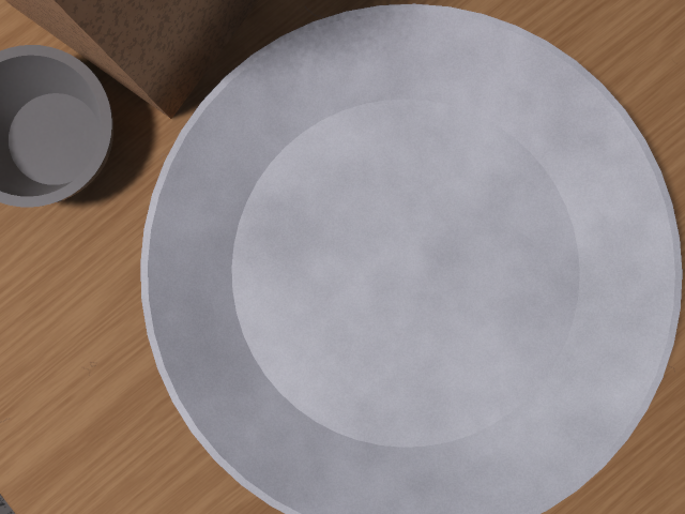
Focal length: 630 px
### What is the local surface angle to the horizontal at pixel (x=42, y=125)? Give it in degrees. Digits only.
0

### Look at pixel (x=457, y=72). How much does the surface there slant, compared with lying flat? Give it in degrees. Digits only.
37

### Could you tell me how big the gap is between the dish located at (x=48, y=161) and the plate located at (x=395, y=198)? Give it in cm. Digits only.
2.8

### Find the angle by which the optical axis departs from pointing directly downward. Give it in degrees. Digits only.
3

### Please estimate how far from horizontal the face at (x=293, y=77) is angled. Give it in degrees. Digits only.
37

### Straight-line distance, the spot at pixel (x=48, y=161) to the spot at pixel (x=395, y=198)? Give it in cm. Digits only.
17.4

